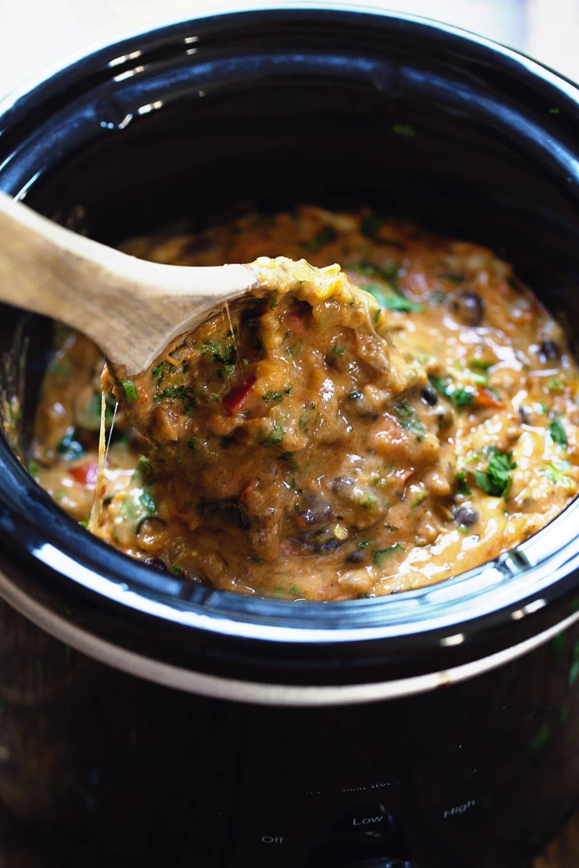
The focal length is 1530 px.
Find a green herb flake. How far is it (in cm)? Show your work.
Pixel: (392, 299)
Endpoints: (362, 286), (423, 310)
Span in the image = sqrt((423 - 362)^2 + (310 - 286)^2) = 66 px
Actual span ≈ 2.4 cm
Distance from the camera = focal length * actual span / span in the image = 1530 * 2.4 / 66 = 55.6 cm
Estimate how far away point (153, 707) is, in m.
0.413
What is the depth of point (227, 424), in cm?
44.8
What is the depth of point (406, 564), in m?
0.477
